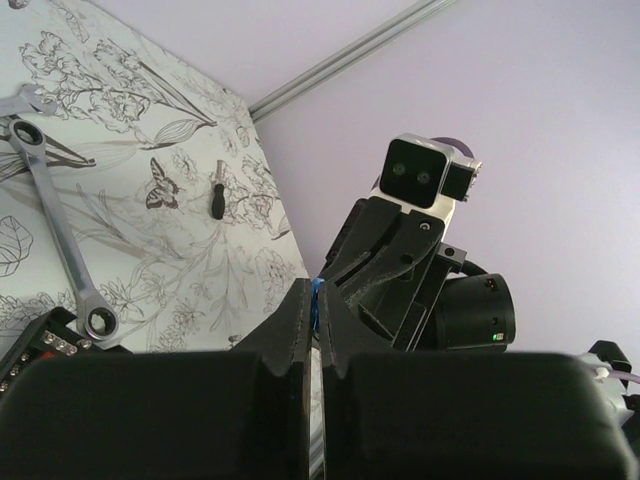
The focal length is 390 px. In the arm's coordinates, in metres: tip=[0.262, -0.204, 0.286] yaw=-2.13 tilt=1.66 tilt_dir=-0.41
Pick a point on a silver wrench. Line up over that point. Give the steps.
Silver wrench: pixel (55, 216)
Spot straight below the gripper: left of the image
Offset right in the image ≈ -0.038 m (measured in the arm's xy plane; from this camera angle, the point appears right of the landing spot)
Offset up in the image ≈ 0.198 m
Image right, in the arm's axes = (cos(yaw), sin(yaw)) = (cos(-2.13), sin(-2.13)) = (-0.531, -0.848)
Image up, in the arm's axes = (-sin(yaw), cos(yaw)) = (0.848, -0.531)
Move = offset right · image right + offset up · image up = -0.038 · (-0.531, -0.848) + 0.198 · (0.848, -0.531) = (0.188, -0.073) m
Target = tip + move = (0.262, -0.204) + (0.188, -0.073) = (0.450, -0.277) m
Length of the move = √(0.188² + (-0.073)²) = 0.202 m
Lined up before moving (within 0.02 m)? 0.202 ≥ 0.02, so no
